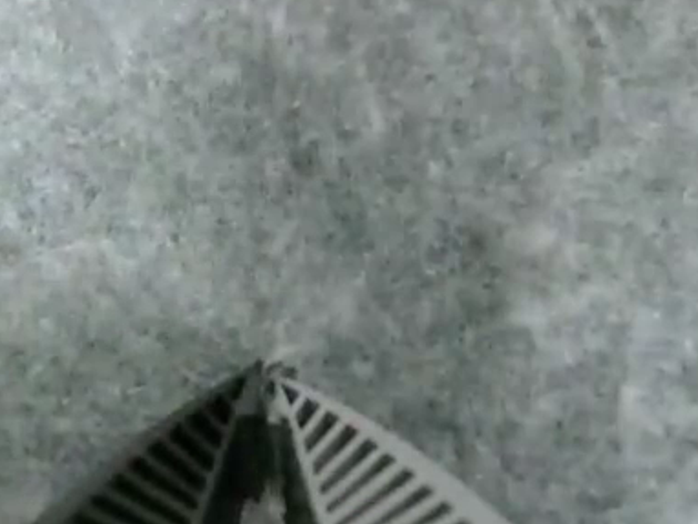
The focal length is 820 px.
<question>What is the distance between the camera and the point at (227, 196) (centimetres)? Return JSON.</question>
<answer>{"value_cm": 13.5}</answer>
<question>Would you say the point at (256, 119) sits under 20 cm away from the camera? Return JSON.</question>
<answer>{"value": true}</answer>
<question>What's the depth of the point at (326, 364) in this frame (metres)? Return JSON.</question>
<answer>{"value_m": 0.134}</answer>
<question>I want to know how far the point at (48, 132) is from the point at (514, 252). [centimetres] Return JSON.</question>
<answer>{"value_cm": 7.9}</answer>
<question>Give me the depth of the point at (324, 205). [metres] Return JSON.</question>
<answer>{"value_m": 0.136}</answer>
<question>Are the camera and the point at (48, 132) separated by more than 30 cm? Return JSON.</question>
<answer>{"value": false}</answer>
